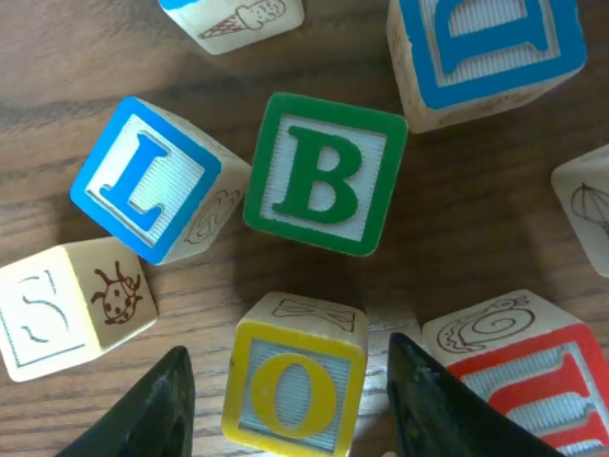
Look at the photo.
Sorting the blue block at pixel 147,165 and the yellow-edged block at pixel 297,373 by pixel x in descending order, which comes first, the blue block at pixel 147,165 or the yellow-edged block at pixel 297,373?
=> the yellow-edged block
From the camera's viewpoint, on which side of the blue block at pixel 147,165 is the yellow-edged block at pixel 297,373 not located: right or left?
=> left
